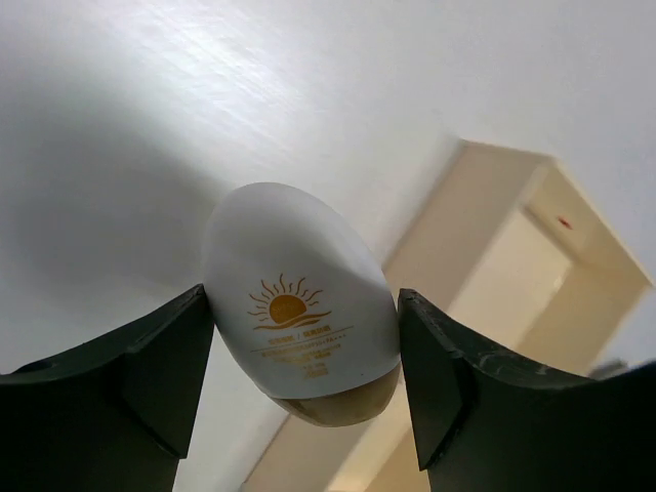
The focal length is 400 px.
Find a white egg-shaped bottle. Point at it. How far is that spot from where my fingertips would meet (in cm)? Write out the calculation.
Where the fingertips would meet: pixel (305, 295), depth ≈ 14.9 cm
White egg-shaped bottle: pixel (301, 301), depth ≈ 12.1 cm
Forward = object depth - fingertip depth = 12.1 - 14.9 = -2.8 cm
Right of the fingertips ≈ 0.0 cm
Down from the fingertips ≈ -0.1 cm
Total distance = √(forward² + right² + down²) = √((-2.8)² + 0.0² + (-0.1)²) = 2.8 cm
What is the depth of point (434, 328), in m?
0.10
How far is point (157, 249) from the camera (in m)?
0.23
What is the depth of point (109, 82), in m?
0.19
